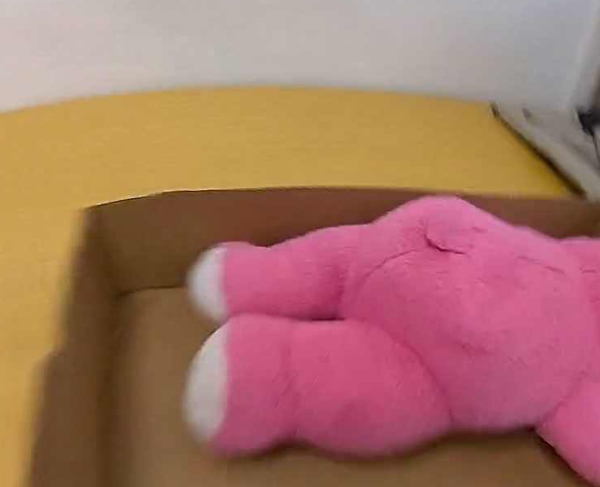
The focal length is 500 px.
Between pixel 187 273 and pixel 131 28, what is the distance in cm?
47.4

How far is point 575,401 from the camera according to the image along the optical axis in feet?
0.813

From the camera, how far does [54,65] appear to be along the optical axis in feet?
2.092

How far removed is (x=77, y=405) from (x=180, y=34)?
0.596 m

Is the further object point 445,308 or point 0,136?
point 0,136

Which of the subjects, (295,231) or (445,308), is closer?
(445,308)

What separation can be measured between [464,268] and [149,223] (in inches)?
7.60

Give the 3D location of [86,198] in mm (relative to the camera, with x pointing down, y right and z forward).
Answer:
(-51, -206, 461)

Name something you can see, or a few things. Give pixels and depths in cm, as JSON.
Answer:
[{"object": "pink plush bear", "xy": [455, 333], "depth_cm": 23.2}]

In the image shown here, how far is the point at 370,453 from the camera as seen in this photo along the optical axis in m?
0.251

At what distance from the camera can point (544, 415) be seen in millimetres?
247

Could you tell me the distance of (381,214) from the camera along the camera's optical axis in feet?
1.128

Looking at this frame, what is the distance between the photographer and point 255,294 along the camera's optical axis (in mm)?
283

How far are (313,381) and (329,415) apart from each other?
0.063ft

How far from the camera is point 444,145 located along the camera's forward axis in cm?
65.1

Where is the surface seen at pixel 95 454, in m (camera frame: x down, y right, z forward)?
(0.108, -0.109, 0.233)

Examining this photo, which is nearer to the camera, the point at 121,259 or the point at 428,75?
the point at 121,259

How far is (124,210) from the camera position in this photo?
0.303 metres
